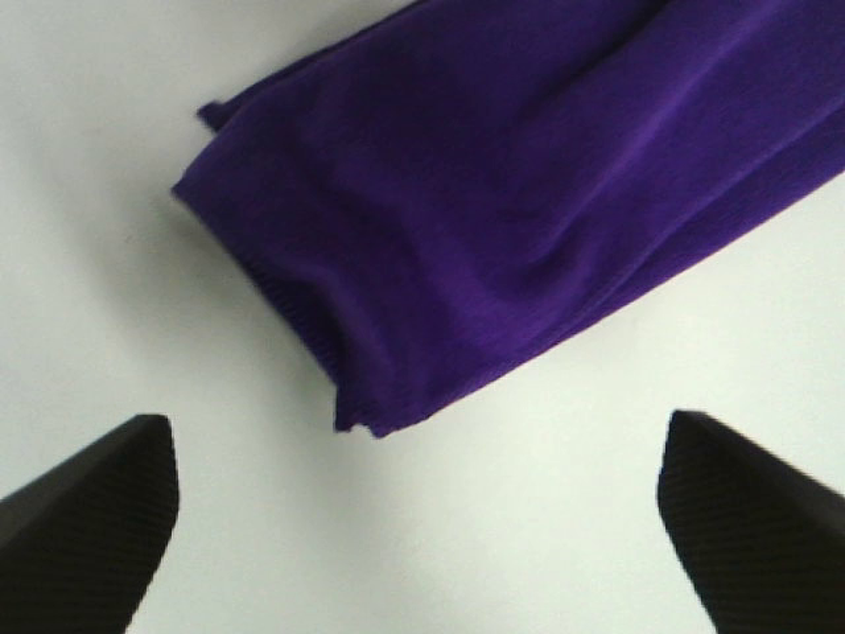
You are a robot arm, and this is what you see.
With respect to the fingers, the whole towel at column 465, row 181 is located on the right.
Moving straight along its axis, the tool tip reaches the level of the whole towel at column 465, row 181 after 0.081m.
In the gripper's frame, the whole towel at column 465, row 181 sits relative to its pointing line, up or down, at 0.035m up.
